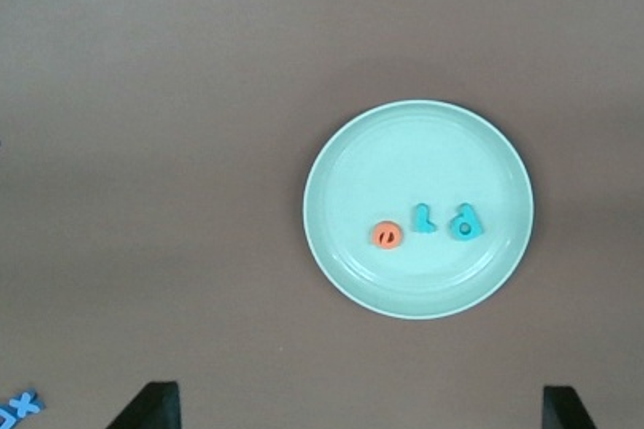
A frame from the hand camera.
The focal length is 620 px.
Hey, how wide's the blue plate? Give it in cm. Roughly is fine.
=> 20
